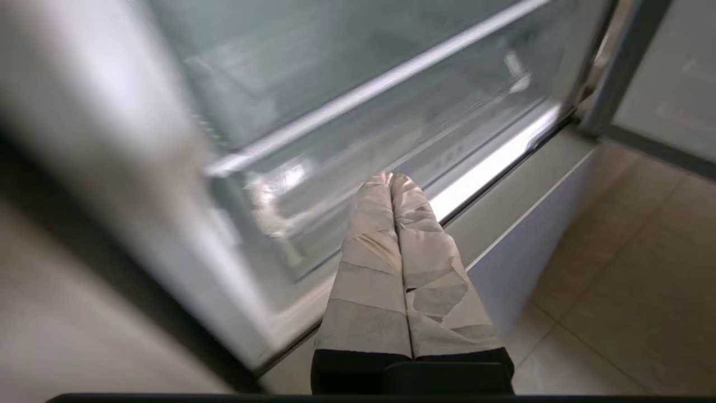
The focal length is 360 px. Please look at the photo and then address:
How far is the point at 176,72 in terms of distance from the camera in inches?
9.00

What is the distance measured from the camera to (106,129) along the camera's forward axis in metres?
0.21

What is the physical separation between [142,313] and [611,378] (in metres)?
1.26

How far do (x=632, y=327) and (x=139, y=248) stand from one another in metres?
1.41

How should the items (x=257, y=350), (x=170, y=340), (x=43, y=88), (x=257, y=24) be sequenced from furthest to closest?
(x=257, y=350)
(x=170, y=340)
(x=257, y=24)
(x=43, y=88)

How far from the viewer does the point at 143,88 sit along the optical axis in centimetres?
21.5

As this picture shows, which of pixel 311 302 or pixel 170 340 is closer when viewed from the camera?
pixel 170 340

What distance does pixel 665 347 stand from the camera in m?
1.10

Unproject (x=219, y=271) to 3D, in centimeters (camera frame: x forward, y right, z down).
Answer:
(32.2, -12.0, 6.0)

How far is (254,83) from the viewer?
0.892ft

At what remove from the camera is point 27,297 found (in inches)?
8.80

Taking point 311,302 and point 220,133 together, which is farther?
point 311,302

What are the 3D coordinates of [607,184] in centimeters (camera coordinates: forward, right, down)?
(145.6, 99.4, -7.0)

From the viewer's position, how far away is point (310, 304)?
425 millimetres

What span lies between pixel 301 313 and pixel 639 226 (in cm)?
150.2

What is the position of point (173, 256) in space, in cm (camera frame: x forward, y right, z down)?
(28.3, -14.2, 4.1)

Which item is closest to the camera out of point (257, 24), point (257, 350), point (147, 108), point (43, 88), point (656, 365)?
point (43, 88)

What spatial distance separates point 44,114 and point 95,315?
0.15 meters

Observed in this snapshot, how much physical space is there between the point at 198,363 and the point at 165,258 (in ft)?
0.50

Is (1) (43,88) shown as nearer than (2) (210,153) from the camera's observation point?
Yes

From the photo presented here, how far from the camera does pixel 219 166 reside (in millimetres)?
278

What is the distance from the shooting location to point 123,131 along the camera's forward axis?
0.706 feet

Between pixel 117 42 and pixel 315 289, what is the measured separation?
0.30 m
